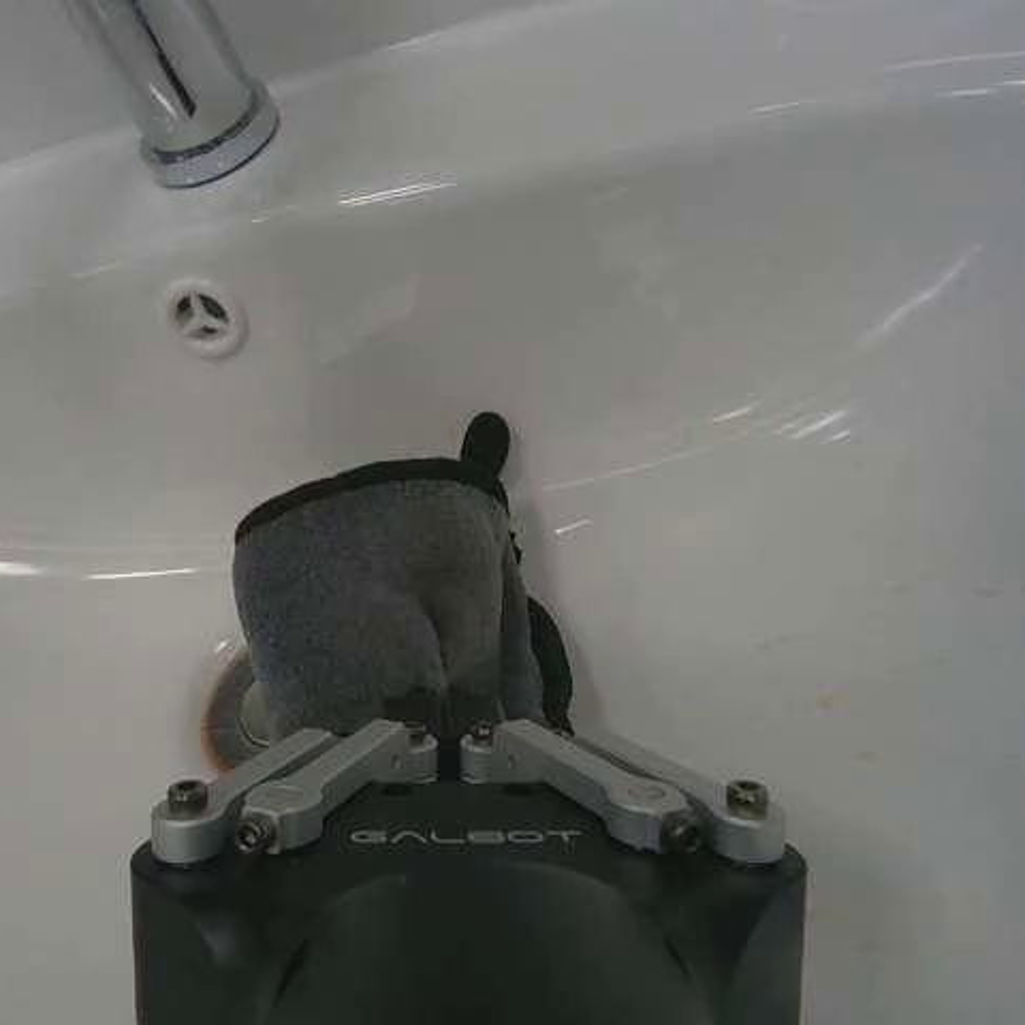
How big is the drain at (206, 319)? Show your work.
Actual size ≈ 2.9 cm
Opposite edges: (172, 286), (236, 349)
Size in pixels = √((236 - 172)² + (349 - 286)²) = 90 px
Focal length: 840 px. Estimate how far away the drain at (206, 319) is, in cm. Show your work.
Distance = focal length · actual size / size in pixels = 840 · 2.9 / 90 = 27.1 cm
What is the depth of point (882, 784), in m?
0.194
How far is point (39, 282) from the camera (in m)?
0.286
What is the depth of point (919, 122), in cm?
19.7
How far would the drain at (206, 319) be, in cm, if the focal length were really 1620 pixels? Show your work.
Distance = focal length · actual size / size in pixels = 1620 · 2.9 / 90 = 52.2 cm
